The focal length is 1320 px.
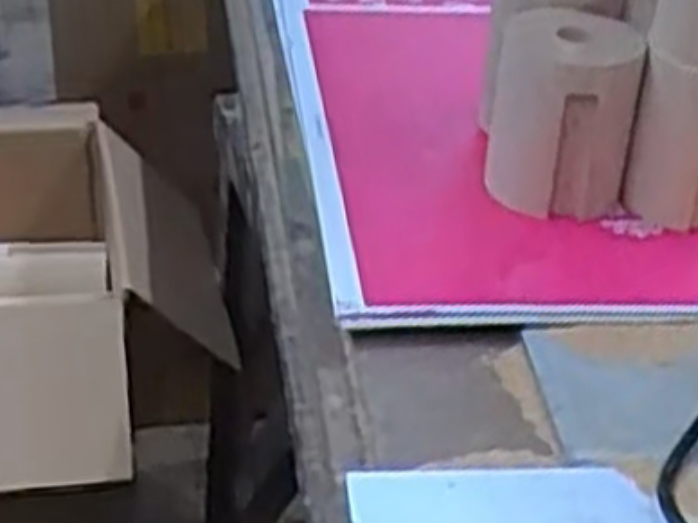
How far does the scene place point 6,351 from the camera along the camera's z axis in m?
0.89

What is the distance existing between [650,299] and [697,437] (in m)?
0.11

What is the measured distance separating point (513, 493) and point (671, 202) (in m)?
0.26

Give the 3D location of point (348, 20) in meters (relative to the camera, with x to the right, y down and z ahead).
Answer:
(-0.001, -0.199, 1.078)

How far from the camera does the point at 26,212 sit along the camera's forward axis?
117.3cm

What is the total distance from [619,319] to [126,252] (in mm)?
559

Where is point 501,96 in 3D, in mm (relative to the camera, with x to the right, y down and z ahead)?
(92, -100, 791)

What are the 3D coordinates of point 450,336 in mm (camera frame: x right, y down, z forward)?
(52, 38, 678)

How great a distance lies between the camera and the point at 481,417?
0.64 m

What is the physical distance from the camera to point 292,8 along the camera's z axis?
1079 mm

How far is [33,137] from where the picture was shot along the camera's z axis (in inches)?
43.41

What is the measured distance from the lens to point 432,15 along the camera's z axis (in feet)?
3.57

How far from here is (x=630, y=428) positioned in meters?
0.62

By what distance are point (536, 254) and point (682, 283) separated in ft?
0.28

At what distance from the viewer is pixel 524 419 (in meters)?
0.64

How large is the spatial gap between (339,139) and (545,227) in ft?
0.55

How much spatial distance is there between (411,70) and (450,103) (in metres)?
0.12

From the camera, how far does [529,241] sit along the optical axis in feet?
2.54
